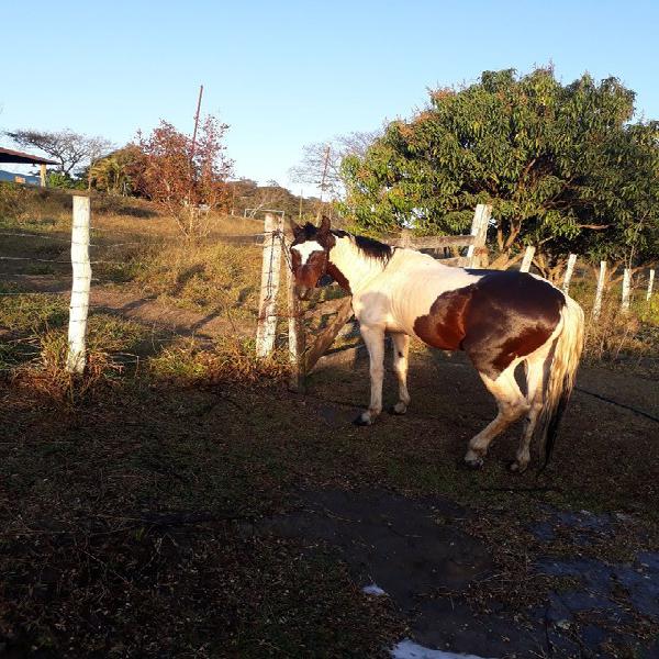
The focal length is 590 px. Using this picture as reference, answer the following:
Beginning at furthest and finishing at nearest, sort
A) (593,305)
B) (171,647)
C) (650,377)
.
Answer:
(593,305), (650,377), (171,647)

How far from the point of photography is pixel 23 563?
107 inches

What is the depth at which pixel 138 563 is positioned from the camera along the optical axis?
287cm

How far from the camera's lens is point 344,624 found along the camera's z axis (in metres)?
2.70

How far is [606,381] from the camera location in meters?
8.27

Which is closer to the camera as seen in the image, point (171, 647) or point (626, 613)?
point (171, 647)

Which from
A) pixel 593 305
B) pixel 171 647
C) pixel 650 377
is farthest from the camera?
pixel 593 305

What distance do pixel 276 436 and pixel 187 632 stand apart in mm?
2425

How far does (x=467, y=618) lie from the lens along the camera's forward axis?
112 inches

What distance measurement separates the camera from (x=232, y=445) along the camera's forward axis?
4559 millimetres

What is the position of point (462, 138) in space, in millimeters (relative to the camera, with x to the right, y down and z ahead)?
(3086, -4407, 13547)

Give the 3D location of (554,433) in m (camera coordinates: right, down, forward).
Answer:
(1.80, 0.83, 4.70)

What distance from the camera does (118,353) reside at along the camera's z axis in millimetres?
6125

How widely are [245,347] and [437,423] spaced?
2.33m

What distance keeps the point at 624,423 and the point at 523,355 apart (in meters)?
2.33

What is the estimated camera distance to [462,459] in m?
4.87

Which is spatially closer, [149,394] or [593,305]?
[149,394]

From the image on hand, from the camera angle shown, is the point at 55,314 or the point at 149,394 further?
the point at 55,314

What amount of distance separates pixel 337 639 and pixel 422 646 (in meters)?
0.39

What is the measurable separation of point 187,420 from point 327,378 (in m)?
2.36

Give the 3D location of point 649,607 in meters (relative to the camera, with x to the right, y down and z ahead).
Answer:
(1.68, 1.46, 3.08)

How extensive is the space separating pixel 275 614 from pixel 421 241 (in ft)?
18.4

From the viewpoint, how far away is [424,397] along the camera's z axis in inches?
260
